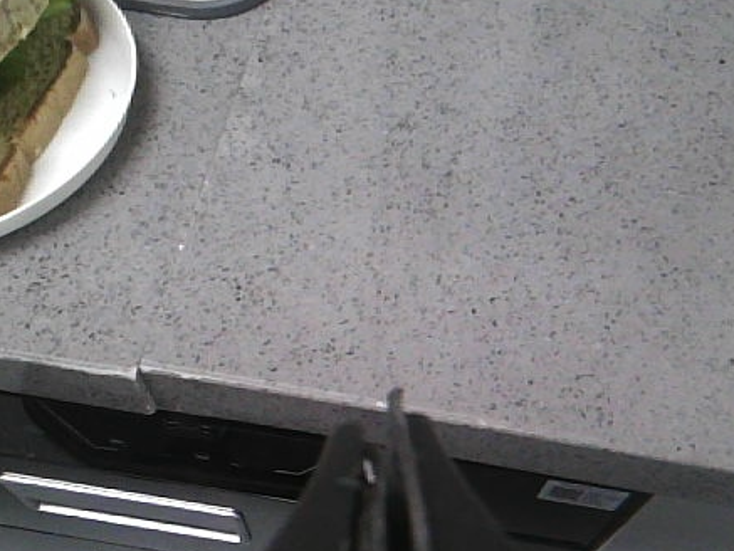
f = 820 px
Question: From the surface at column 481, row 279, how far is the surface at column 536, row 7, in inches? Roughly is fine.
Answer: 7

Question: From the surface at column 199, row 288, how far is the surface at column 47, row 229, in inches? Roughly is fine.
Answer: 3

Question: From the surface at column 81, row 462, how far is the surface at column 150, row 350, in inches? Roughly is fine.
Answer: 9

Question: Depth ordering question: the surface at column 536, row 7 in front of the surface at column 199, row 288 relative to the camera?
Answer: No

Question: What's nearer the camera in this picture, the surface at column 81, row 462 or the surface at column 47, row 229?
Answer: surface at column 47, row 229

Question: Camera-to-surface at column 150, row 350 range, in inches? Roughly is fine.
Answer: 13

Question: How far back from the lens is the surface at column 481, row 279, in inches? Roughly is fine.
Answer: 14

